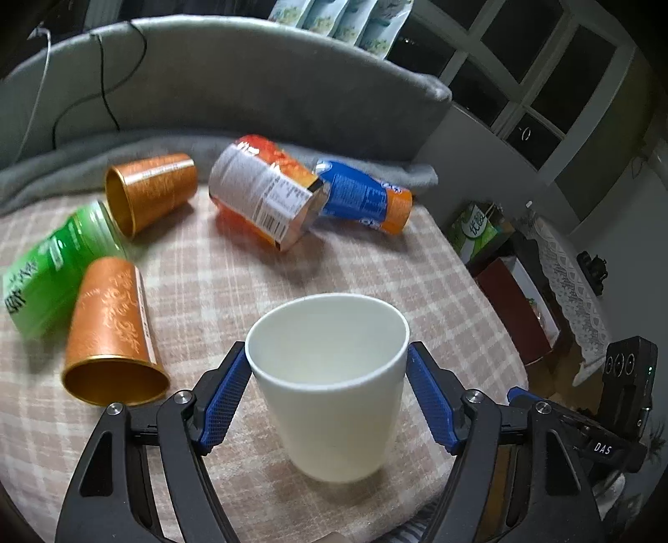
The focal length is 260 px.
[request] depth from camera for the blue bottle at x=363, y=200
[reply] I'd say 0.271 m.
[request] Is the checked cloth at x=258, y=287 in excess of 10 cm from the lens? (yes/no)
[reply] yes
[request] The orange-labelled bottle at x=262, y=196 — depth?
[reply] Approximately 0.195 m.
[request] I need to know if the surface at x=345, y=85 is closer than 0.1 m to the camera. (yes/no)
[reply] no
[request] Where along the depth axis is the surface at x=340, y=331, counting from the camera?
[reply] Estimated at 0.140 m.
